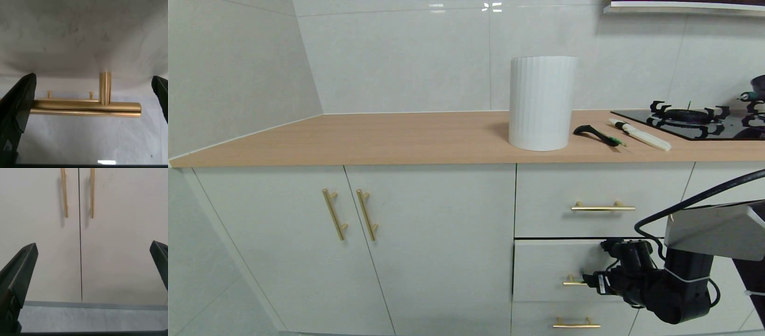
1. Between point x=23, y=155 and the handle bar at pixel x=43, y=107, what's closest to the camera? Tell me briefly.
The handle bar at pixel x=43, y=107 is closer to the camera.
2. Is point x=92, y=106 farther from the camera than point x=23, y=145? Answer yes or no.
no
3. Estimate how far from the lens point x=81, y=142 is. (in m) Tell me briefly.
Its depth is about 0.532 m.
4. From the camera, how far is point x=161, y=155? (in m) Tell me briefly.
Approximately 0.525 m.
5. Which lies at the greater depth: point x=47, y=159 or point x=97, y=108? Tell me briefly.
Point x=47, y=159, it's more distant.
